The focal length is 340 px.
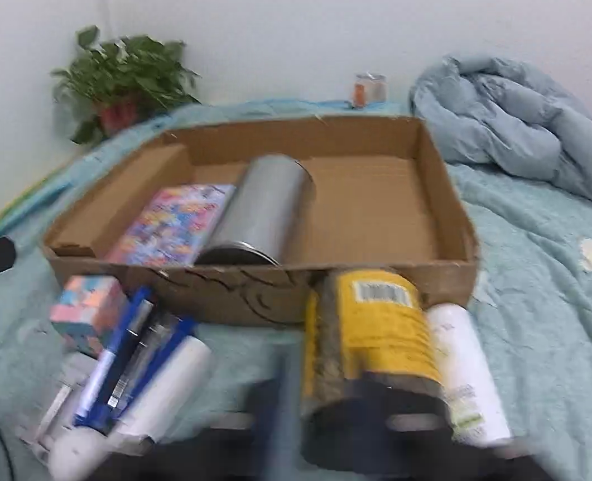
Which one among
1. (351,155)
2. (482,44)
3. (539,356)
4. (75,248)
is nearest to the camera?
(539,356)

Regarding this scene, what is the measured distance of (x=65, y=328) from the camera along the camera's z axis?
0.244 m

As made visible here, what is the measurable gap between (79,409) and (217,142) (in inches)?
18.61

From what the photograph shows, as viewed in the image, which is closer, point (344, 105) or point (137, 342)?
point (137, 342)

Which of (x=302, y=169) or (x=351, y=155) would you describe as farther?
(x=351, y=155)

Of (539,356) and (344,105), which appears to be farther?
(344,105)

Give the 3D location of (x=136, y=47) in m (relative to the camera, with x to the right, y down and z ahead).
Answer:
(-0.481, -0.578, 0.823)

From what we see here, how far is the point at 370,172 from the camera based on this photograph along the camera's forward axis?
1.600 ft

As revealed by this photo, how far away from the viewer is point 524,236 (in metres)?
0.348

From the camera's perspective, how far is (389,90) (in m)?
0.921

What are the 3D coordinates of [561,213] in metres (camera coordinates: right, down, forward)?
(0.380, -0.045, 0.386)

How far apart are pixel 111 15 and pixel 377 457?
1350 mm

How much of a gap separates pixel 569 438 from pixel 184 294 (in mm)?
315

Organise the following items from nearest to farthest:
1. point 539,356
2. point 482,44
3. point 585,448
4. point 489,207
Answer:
point 585,448 → point 539,356 → point 489,207 → point 482,44

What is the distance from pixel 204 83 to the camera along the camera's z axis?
1010 mm

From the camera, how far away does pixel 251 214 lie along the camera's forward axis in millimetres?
277

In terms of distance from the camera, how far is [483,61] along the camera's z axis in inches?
19.27

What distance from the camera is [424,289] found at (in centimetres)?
23.1

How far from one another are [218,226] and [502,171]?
48.4 centimetres

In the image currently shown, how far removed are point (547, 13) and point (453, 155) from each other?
763mm

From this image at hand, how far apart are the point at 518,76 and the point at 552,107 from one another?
101mm

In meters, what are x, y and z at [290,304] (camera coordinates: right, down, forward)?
(-0.004, 0.049, 0.260)

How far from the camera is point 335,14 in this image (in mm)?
828
